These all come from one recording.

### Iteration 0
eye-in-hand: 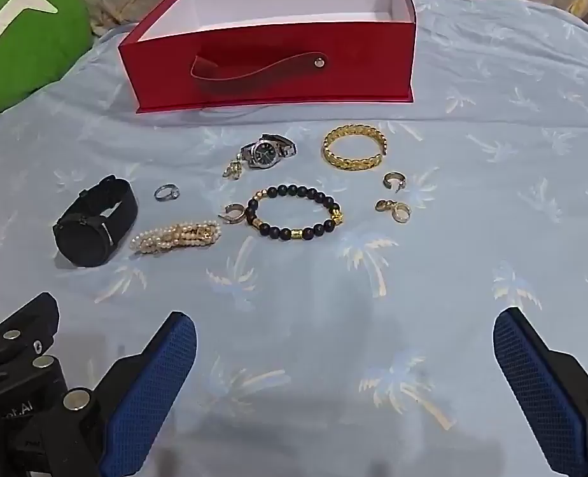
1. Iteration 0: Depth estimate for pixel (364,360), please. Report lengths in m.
0.21

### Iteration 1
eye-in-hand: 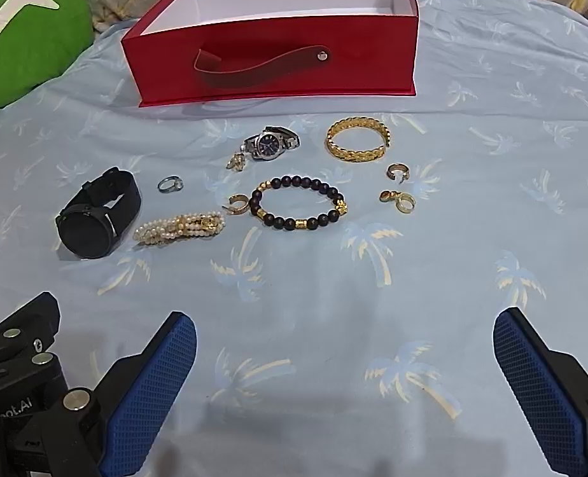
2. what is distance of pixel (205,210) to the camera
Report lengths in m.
0.30
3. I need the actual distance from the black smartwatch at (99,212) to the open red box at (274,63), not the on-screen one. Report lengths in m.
0.22
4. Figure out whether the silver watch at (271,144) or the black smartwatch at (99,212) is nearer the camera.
black smartwatch
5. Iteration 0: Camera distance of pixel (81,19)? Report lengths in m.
0.61
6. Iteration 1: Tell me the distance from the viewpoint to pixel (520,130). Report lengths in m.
0.34
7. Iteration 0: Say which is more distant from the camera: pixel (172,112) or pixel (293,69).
pixel (172,112)
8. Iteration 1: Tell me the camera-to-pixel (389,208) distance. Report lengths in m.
0.28
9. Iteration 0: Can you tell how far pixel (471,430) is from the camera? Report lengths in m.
0.18
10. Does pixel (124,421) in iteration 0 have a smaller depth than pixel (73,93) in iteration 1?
Yep
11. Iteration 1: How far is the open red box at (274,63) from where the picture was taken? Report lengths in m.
0.36
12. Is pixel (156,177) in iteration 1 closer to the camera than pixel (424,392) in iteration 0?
Nope
